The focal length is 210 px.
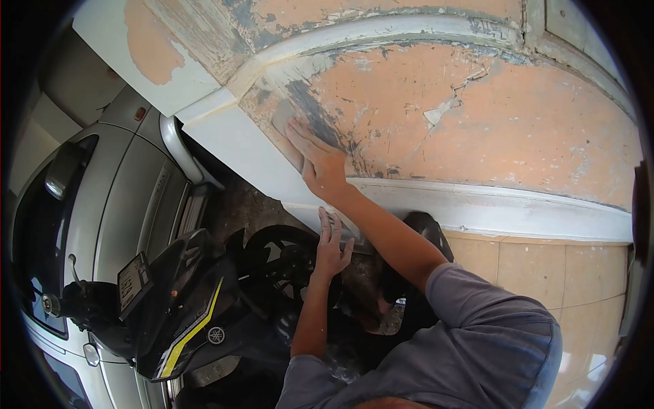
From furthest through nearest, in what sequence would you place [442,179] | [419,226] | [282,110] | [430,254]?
1. [419,226]
2. [442,179]
3. [430,254]
4. [282,110]

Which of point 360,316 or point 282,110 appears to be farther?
point 360,316

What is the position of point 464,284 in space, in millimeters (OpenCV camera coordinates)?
(193, 101, 240)

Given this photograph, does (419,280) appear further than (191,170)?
No

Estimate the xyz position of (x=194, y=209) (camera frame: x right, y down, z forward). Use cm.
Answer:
(-78.8, -2.2, 106.1)

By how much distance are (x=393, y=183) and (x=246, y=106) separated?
34.3 centimetres

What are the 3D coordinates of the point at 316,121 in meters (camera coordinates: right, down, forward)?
(-0.018, -0.149, 0.319)

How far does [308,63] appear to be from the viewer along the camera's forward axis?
8.35 inches

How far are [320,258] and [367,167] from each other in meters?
0.241

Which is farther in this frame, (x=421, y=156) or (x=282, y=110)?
(x=421, y=156)

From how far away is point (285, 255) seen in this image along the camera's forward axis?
83.5cm

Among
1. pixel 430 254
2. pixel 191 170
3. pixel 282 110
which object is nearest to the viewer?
pixel 282 110

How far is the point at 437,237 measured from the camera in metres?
0.491

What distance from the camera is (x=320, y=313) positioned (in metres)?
0.454

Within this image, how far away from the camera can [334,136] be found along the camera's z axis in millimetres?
349

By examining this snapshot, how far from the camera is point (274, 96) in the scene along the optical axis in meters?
0.255

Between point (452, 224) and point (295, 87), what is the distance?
22.49 inches

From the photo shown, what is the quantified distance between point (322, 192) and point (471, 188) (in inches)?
12.75

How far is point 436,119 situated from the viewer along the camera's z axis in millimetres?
247

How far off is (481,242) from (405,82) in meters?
0.676

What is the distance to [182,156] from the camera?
35.67 inches

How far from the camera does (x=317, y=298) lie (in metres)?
0.468

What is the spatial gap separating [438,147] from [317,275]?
38.3cm
